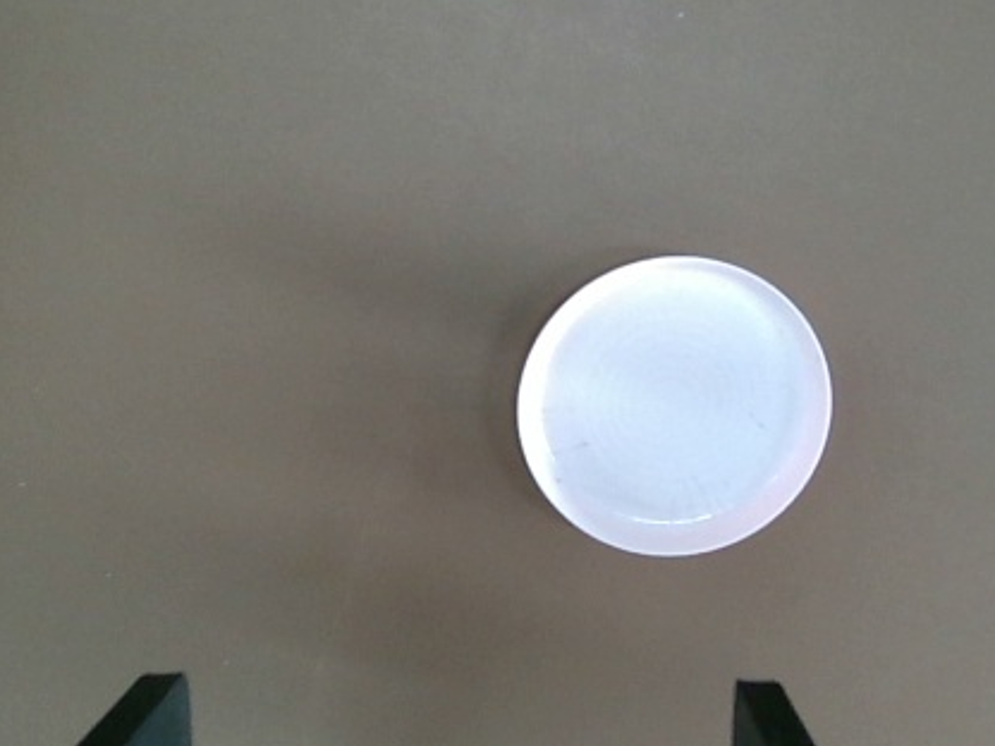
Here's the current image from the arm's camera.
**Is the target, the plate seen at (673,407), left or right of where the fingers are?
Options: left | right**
right

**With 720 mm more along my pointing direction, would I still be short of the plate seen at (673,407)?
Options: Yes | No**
No

